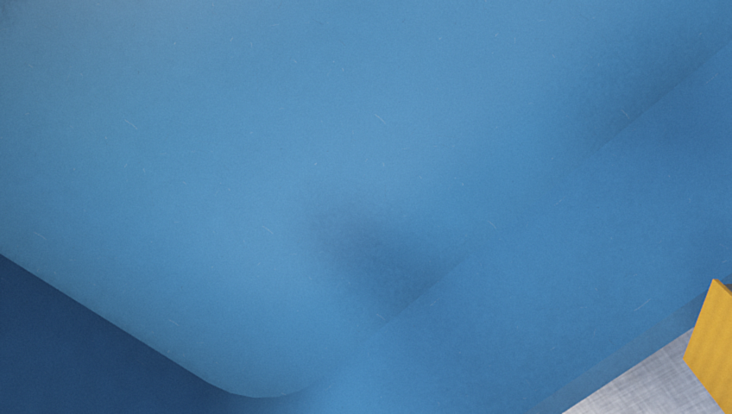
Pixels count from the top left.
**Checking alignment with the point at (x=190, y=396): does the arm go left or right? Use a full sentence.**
The point at (x=190, y=396) lies to the gripper's left.

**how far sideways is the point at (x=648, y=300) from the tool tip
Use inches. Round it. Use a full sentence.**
The off-center distance of the point at (x=648, y=300) from the gripper centerline is 3 inches right.

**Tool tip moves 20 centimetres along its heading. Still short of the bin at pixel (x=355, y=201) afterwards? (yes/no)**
No.

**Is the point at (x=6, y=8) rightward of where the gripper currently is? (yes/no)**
No.

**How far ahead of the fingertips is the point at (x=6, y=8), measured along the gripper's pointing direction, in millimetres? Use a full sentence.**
The approach-axis offset between the TCP and the point at (x=6, y=8) is 106 millimetres.

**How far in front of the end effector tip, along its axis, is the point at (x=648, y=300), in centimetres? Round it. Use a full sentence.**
The remaining forward travel before the fingers are even with the point at (x=648, y=300) is 4 centimetres.

